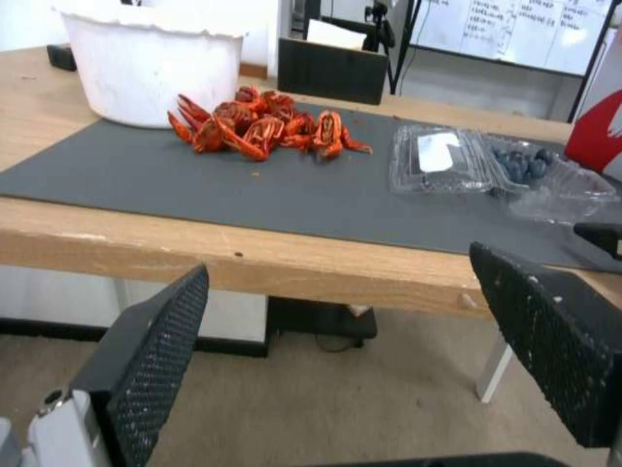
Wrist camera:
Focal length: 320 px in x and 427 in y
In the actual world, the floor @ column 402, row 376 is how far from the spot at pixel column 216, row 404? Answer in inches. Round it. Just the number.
26
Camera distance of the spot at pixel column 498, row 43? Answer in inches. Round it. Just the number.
95
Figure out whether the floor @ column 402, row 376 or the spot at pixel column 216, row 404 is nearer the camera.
spot at pixel column 216, row 404
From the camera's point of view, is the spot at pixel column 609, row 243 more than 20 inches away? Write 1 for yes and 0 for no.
0
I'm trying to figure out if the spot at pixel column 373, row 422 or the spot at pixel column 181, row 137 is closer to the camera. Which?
spot at pixel column 181, row 137
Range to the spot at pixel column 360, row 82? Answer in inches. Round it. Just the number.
26
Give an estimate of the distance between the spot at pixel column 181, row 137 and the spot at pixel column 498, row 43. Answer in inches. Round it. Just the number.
111
